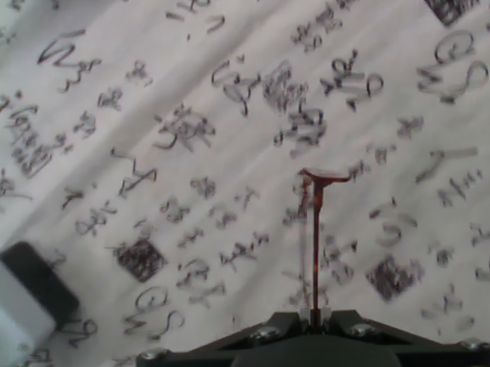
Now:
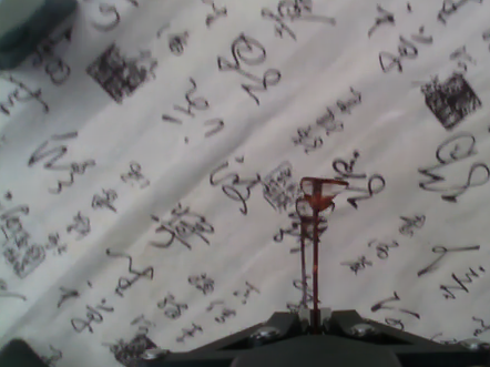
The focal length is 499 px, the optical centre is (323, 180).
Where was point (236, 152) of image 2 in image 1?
[237, 51]
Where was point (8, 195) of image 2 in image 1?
[18, 94]
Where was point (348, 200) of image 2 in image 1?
[347, 102]
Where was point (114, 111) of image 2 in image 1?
[121, 8]
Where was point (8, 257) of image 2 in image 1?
[16, 157]
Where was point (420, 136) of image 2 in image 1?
[418, 35]
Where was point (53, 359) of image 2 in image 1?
[57, 263]
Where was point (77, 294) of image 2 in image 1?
[81, 195]
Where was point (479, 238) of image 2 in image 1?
[477, 141]
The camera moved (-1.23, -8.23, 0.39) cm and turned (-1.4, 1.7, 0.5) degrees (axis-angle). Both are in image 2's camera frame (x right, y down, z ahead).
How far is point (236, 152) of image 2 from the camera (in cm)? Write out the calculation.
In image 1: (237, 51)
Lens distortion: small
Corrected for the turn = (237, 51) rotated by (1.4, -1.7, -0.5) degrees = (220, 38)
Shift in y = 38 - 152 = -114 px
Pixels from centre = 38 - 180 = -142 px
Depth = (focal length × move down - pixels from centre × move ahead) / shift = (499 × (-8.23) - (-142) × 0.39) / (-114) = (-4106.77 - (-55.38)) / (-114) = -4051.39 / (-114) = 35.5 cm
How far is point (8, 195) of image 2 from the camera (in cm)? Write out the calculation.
In image 1: (18, 94)
Lens distortion: small
Corrected for the turn = (18, 94) rotated by (1.4, -1.7, -0.5) degrees = (-5, 82)
Shift in y = 82 - 195 = -113 px
Pixels from centre = 82 - 180 = -98 px
Depth = (focal length × move down - pixels from centre × move ahead) / shift = (499 × (-8.23) - (-98) × 0.39) / (-113) = (-4106.77 - (-38.22)) / (-113) = -4068.55 / (-113) = 36.0 cm
